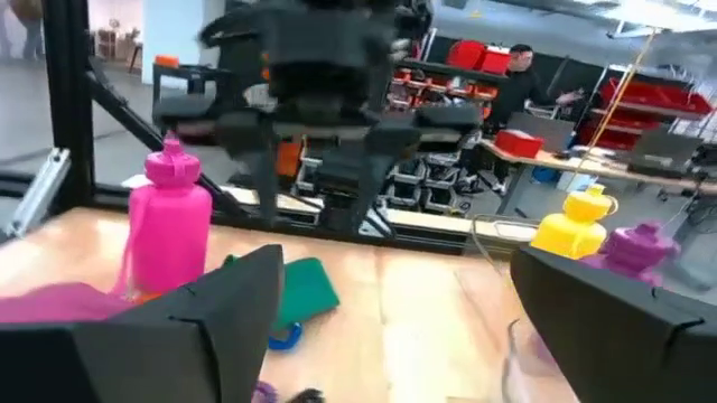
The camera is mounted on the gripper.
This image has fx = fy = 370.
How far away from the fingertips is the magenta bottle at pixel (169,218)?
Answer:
35.0 centimeters
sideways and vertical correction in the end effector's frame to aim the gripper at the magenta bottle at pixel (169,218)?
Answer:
22.0 centimeters left / 9.6 centimeters down
